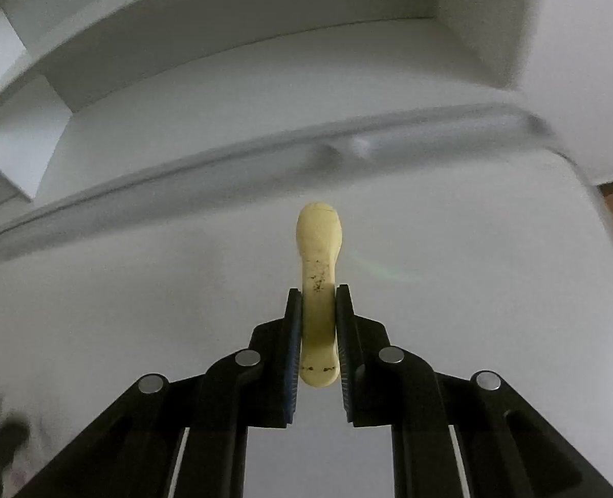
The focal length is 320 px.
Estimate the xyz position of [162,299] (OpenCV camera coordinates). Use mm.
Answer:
(-94, 35, 190)

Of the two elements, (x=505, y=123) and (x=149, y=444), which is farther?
(x=505, y=123)

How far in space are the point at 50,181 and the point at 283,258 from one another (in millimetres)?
320

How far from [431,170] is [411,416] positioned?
0.173 meters

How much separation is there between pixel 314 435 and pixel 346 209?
13.3 centimetres

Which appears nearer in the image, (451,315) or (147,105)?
(451,315)

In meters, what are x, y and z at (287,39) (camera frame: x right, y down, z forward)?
(-0.023, -0.236, 0.299)

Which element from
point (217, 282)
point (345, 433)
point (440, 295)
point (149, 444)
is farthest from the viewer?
point (217, 282)

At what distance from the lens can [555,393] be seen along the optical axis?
121 millimetres

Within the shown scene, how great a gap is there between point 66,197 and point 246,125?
0.695 feet

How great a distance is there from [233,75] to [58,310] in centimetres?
28.3

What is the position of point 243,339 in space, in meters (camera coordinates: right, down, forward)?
(-0.035, 0.051, 0.170)

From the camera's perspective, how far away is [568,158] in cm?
17.6

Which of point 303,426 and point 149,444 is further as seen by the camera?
point 303,426

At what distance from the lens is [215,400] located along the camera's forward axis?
0.219 ft

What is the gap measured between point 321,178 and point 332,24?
0.216 metres

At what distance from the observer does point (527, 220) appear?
0.166 m

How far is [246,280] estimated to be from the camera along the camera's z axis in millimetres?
185

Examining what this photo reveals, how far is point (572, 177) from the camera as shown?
0.169 meters

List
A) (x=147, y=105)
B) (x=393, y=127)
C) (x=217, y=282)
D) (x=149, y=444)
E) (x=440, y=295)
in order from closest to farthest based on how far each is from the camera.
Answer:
(x=149, y=444)
(x=440, y=295)
(x=217, y=282)
(x=393, y=127)
(x=147, y=105)

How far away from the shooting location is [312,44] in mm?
287

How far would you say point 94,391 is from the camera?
16.8 centimetres

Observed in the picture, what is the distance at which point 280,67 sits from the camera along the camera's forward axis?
0.906ft
